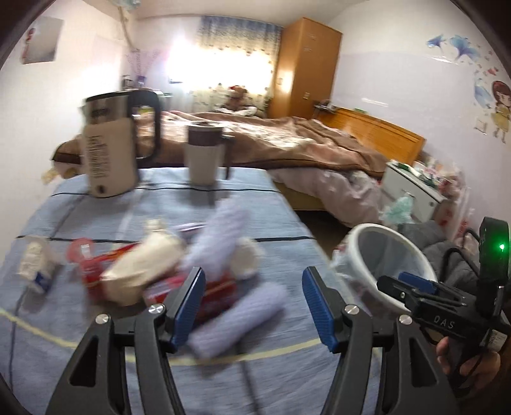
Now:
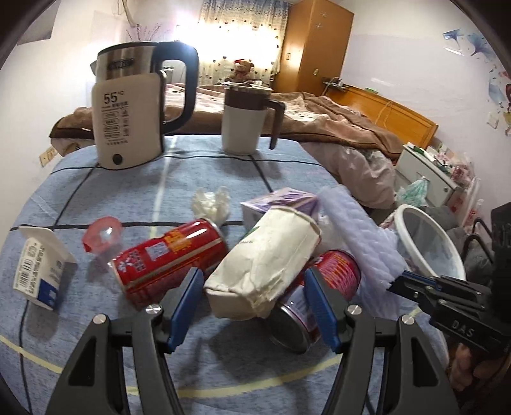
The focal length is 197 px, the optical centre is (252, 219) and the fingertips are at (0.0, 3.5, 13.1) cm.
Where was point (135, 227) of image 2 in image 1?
[104, 243]
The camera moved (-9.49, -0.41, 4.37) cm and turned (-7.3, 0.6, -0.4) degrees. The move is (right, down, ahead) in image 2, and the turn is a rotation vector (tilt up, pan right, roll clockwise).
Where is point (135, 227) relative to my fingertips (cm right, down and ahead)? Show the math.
In image 1: (104, 243)
Lens distortion: too large to triangulate
Depth ≈ 18.8 cm
Right of the camera ≈ -12.9 cm
Down from the camera ≈ 0.9 cm
From the fingertips = (right, down, depth) − fingertips = (-12.9, 0.9, 18.8) − (0.0, 3.5, 13.1) = (-12.9, -2.6, 5.7) cm
Between the fingers? no
